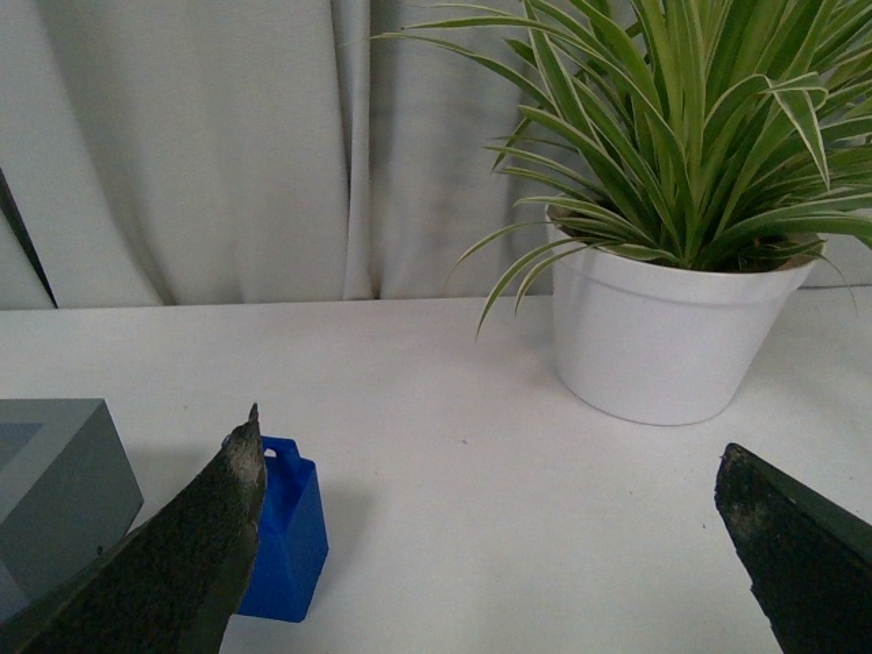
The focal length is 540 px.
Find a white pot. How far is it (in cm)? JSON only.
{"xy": [668, 334], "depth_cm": 34.5}
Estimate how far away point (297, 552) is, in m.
0.26
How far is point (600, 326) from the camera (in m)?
0.37
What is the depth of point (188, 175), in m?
0.47
